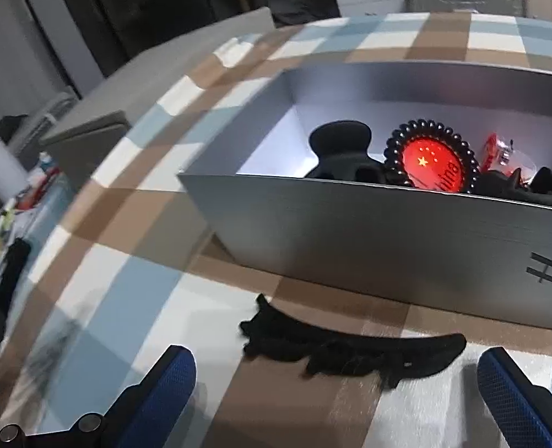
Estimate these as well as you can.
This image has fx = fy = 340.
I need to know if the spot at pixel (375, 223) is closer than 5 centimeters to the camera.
Nope
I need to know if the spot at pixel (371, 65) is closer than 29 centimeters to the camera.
Yep
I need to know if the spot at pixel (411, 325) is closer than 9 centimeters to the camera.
Nope
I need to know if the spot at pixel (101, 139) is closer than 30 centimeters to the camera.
Nope
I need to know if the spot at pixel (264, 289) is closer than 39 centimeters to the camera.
Yep
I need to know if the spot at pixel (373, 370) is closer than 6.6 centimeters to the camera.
Nope
